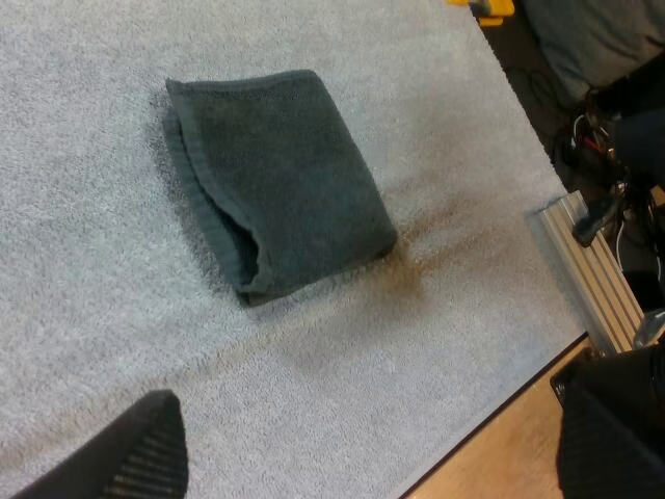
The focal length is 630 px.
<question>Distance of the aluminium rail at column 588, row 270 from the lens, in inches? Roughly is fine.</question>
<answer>25 in.</answer>
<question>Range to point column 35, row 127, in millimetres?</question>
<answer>373 mm.</answer>
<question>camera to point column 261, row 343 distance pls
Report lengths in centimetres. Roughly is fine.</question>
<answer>41 cm.</answer>
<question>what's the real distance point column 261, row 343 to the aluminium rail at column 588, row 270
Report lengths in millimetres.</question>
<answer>365 mm.</answer>
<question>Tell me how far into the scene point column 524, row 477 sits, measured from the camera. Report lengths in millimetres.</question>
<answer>504 mm.</answer>
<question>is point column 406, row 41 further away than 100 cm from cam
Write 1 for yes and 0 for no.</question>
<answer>0</answer>
